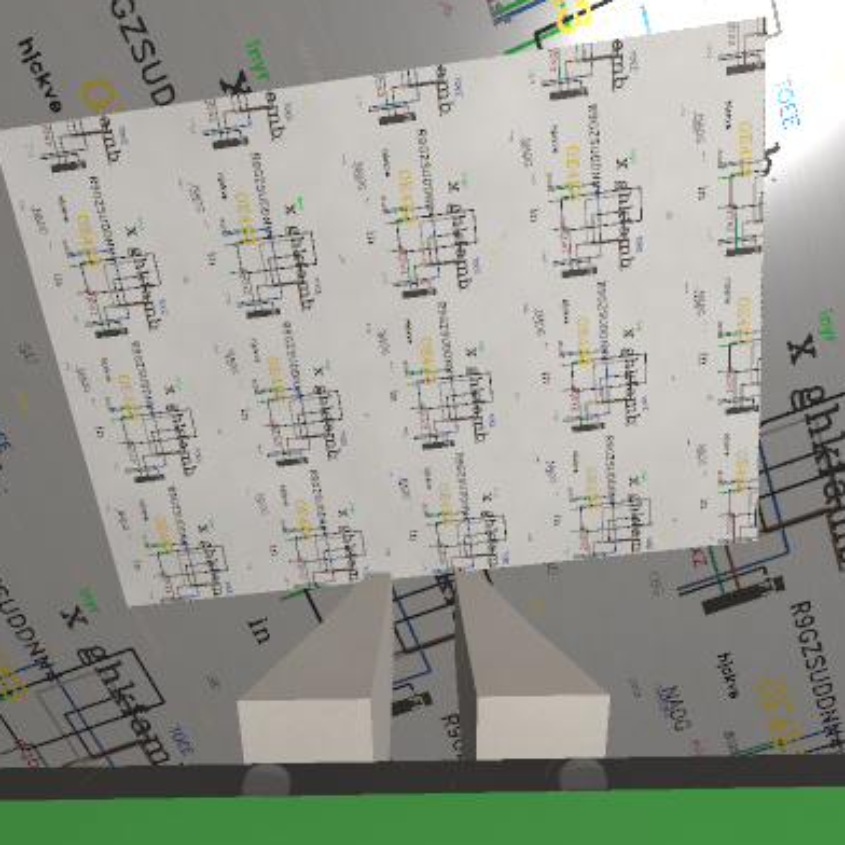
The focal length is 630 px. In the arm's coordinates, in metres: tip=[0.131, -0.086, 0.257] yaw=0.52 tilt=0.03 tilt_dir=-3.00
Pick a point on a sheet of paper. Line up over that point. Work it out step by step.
Sheet of paper: at (412, 313)
Where the gripper would land: (431, 418)
Error right in the picture ≈ -0.007 m
Error up in the picture ≈ 0.044 m
Picture right, in the arm's axes = (cos(yaw), sin(yaw)) = (cos(0.52), sin(0.52)) = (0.868, 0.497)
Picture up, in the arm's axes = (-sin(yaw), cos(yaw)) = (-0.497, 0.868)
Move = error right * picture right + error up * picture up = -0.007 * (0.868, 0.497) + 0.044 * (-0.497, 0.868) = (-0.028, 0.035) m
Goal = tip + move = (0.131, -0.086) + (-0.028, 0.035) = (0.103, -0.051) m
Length of the move = sqrt((-0.028)^2 + 0.035^2) = 0.045 m
Already lined up (within 0.02 m)? 0.045 >= 0.02, so no
